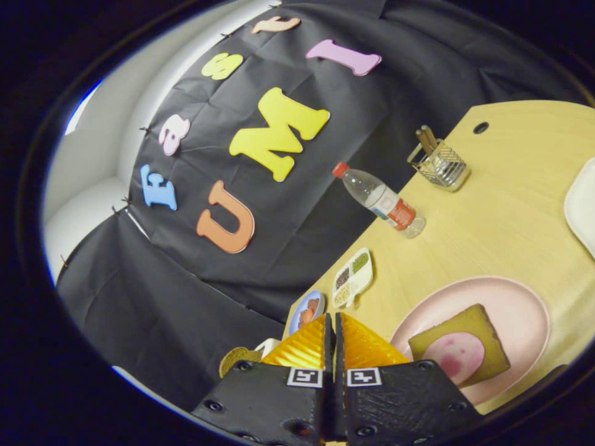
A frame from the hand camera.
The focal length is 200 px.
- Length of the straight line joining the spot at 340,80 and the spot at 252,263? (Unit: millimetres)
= 999
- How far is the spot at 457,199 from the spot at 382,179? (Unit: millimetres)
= 399
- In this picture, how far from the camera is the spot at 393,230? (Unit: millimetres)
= 503
